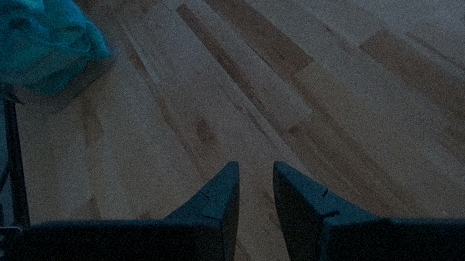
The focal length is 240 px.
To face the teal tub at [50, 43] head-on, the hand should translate 0.243 m to the left and 0.055 m up.
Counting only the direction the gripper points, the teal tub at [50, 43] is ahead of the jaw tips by 0.214 m.
